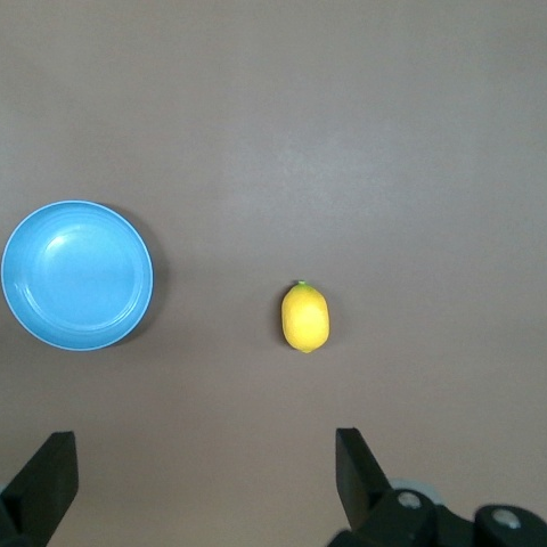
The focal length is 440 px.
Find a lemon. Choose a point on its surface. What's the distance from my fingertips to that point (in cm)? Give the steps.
Where the fingertips would meet: pixel (207, 435), depth: about 16.4 cm
Lemon: pixel (305, 317), depth: about 54.0 cm
Forward = object depth - fingertip depth = 54.0 - 16.4 = 37.6 cm
Right of the fingertips: about 9.6 cm
Down from the fingertips: about -0.8 cm
Distance = sqrt(forward^2 + right^2 + down^2) = sqrt(37.6^2 + 9.6^2 + (-0.8)^2) = 38.8 cm
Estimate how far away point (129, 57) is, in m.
0.56
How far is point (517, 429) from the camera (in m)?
0.62
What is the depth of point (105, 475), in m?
0.63
